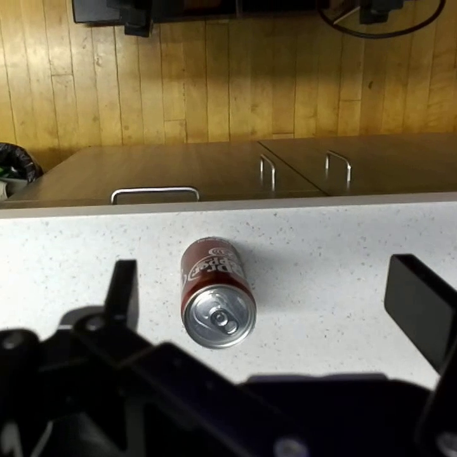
- Would the can make it through a 1in-wide passage? Answer yes or no.
- No
- The can is how far from the camera?
- Around 13in.
